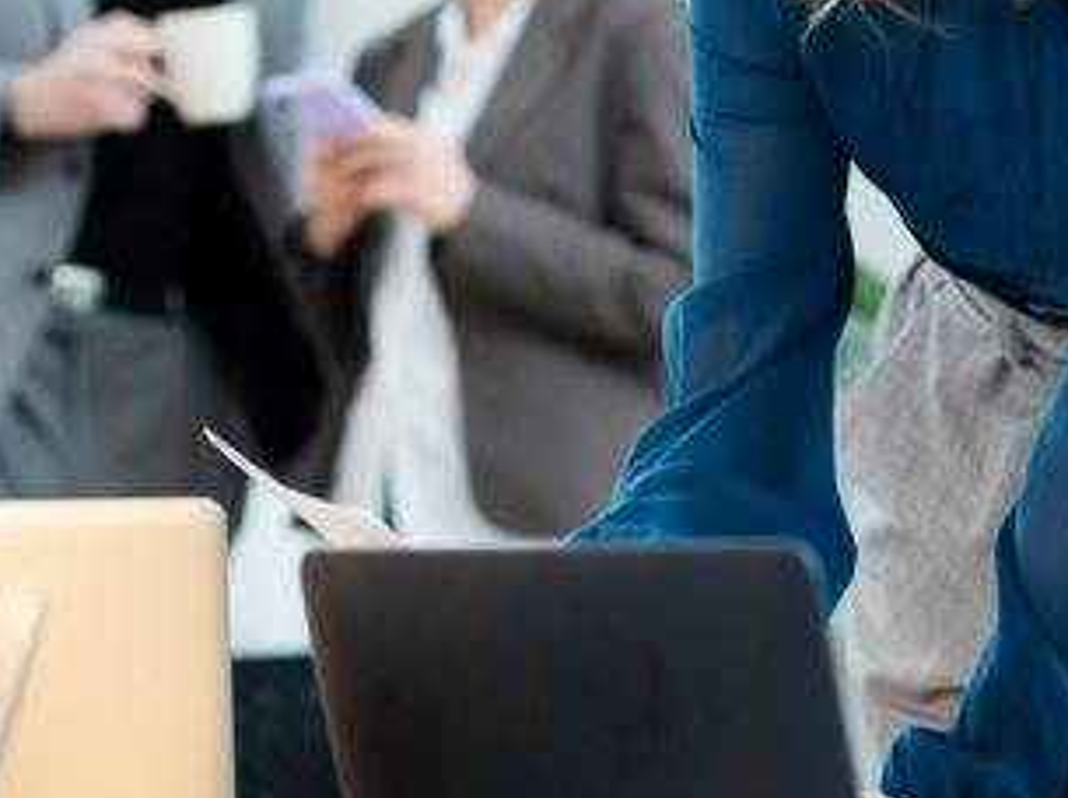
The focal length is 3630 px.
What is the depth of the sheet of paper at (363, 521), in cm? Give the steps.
Opposite edges: (207, 429), (545, 546)
Actual size ≈ 13.8 cm
Apparent size = √((545 - 207)² + (546 - 429)²) = 358 px
Depth = focal length · actual size / apparent size = 3630 · 13.8 / 358 = 139.9 cm
